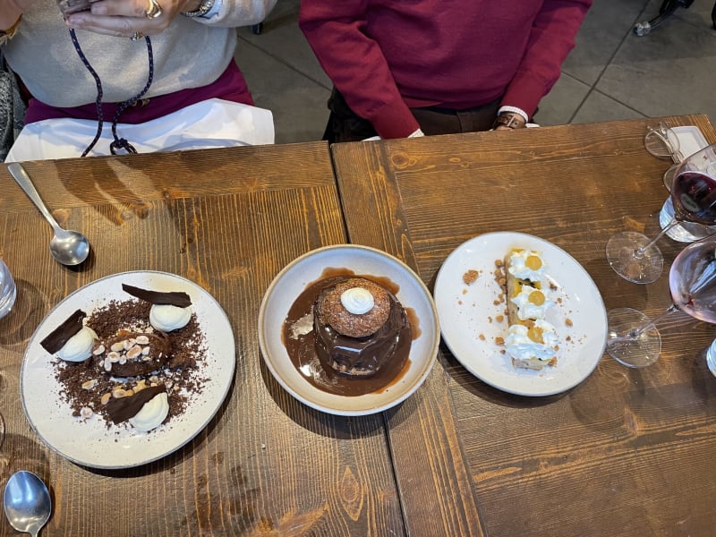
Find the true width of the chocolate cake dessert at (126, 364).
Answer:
approximately 7.3 in
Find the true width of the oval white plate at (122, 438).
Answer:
approximately 9.7 in
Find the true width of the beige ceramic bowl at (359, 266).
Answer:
approximately 8.5 in
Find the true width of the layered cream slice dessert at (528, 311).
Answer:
approximately 2.3 in
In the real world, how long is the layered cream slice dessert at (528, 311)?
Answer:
approximately 6.1 in
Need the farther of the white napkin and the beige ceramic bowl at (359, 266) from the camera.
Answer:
the white napkin
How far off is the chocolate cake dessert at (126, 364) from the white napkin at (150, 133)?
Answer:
approximately 17.5 in
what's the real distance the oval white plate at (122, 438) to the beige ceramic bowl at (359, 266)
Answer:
approximately 13.5 in
